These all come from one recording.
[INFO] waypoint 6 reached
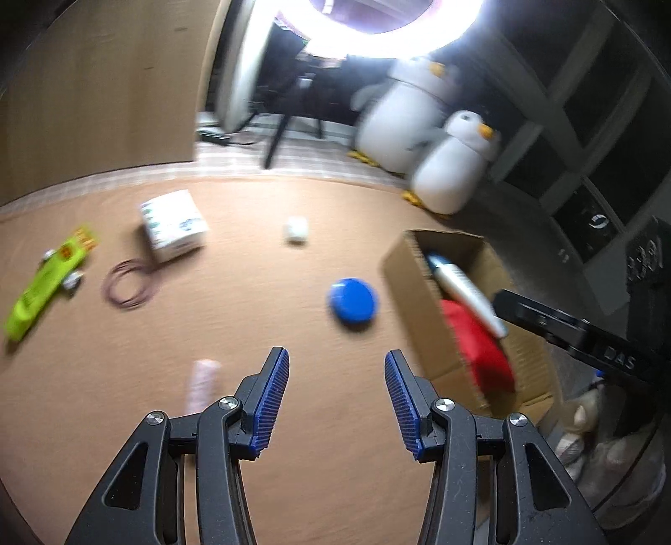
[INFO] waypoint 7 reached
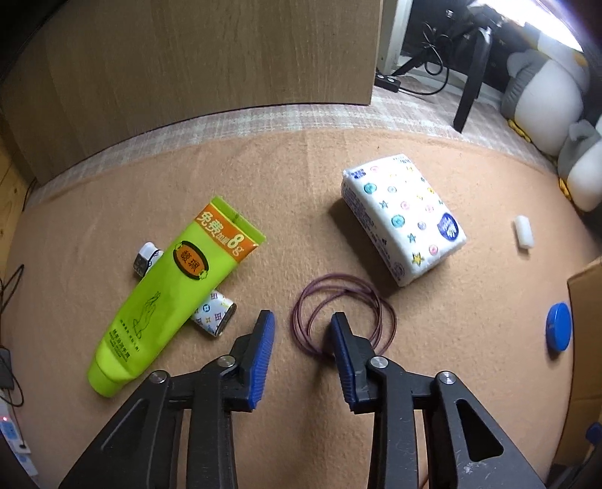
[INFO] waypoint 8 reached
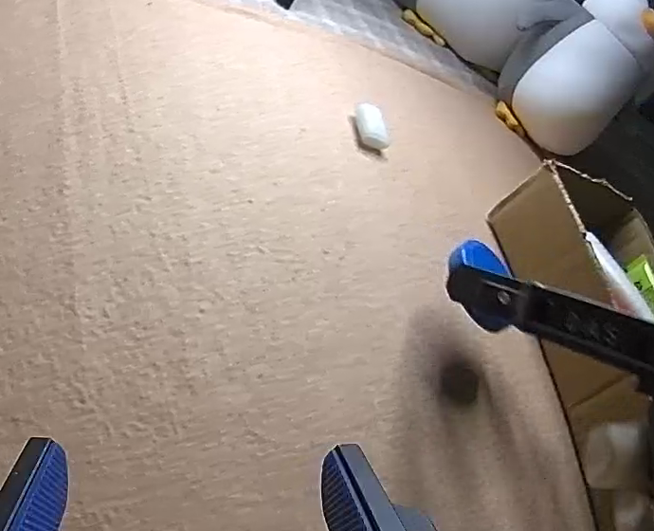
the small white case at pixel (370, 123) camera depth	38.0 centimetres.
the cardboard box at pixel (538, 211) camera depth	38.5 centimetres.
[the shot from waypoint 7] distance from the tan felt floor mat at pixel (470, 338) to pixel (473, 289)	3.6 centimetres.
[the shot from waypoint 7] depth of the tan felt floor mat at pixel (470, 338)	12.1 centimetres.
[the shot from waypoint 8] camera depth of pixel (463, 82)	57.2 centimetres.
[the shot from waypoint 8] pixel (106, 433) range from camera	18.3 centimetres.
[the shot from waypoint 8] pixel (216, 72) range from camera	33.5 centimetres.
